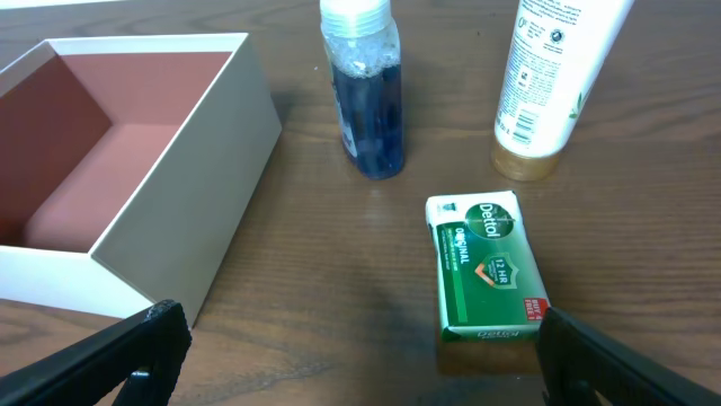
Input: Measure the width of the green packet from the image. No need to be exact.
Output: about 5 centimetres
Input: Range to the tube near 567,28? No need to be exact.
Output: about 18 centimetres
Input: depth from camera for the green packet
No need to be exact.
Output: about 18 centimetres
